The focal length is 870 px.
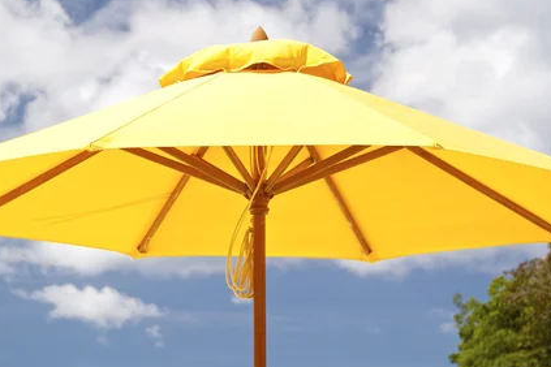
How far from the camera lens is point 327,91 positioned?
321cm

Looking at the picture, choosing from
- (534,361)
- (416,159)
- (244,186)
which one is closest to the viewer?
(244,186)

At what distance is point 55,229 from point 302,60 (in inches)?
72.8

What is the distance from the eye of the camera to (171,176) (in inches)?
190

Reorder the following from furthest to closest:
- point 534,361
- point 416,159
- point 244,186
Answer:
1. point 534,361
2. point 416,159
3. point 244,186

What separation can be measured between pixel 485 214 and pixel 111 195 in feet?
6.63

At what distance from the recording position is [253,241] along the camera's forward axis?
381cm

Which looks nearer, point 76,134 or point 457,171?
point 76,134

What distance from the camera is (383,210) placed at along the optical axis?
4897 millimetres

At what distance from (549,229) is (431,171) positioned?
691 mm

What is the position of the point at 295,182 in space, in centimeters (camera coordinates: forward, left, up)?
(377, -8, 0)

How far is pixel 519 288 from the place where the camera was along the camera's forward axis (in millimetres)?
19235

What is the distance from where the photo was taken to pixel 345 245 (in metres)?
5.17

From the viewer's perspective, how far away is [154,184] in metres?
4.78

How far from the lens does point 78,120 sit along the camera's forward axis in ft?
11.2

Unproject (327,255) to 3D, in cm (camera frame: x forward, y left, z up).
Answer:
(523, -31, -43)

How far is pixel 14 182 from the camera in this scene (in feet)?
13.2

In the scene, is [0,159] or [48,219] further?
[48,219]

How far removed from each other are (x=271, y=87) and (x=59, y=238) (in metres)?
2.09

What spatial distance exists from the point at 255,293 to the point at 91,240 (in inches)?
57.4

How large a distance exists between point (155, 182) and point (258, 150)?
98 cm

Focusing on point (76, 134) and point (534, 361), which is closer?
point (76, 134)

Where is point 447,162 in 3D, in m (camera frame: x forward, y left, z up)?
(4.29, -0.85, 0.11)
